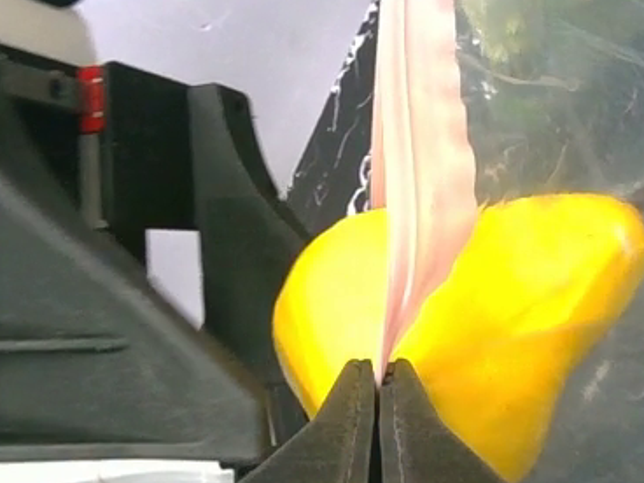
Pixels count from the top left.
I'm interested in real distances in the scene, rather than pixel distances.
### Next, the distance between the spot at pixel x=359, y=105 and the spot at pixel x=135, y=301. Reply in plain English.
Taking depth into account, the spot at pixel x=359, y=105 and the spot at pixel x=135, y=301 are 58.9 centimeters apart.

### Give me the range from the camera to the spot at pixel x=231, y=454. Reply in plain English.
From the lens, the spot at pixel x=231, y=454 is about 14.7 centimeters away.

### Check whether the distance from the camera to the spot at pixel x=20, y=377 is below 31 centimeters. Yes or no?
Yes

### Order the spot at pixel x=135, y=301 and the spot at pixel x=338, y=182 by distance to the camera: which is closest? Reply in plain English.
Of the spot at pixel x=338, y=182 and the spot at pixel x=135, y=301, the one nearer the lens is the spot at pixel x=135, y=301.

